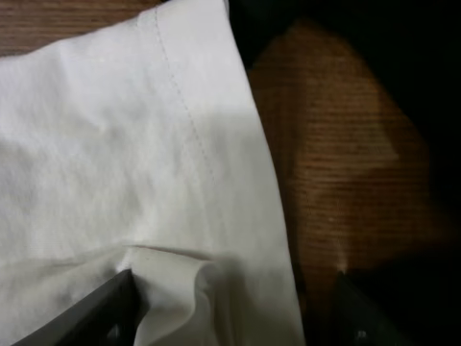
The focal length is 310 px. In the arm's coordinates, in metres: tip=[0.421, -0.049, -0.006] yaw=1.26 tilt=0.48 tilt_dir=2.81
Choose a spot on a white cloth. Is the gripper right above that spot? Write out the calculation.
White cloth: pixel (107, 173)
Where the gripper would land: (241, 286)
Gap right in the picture ≈ -0.042 m
Gap up in the picture ≈ 0.034 m
Picture right, in the arm's axes = (cos(yaw), sin(yaw)) = (cos(1.26), sin(1.26)) = (0.306, 0.952)
Picture up, in the arm's axes = (-sin(yaw), cos(yaw)) = (-0.952, 0.306)
Move = gap right × picture right + gap up × picture up = -0.042 × (0.306, 0.952) + 0.034 × (-0.952, 0.306) = (-0.045, -0.030) m
New position = tip + move = (0.421, -0.049) + (-0.045, -0.030) = (0.376, -0.079) m
Distance to move = √((-0.045)² + (-0.030)²) = 0.054 m
Lined up (within 0.02 m)? 0.054 ≥ 0.02, so no
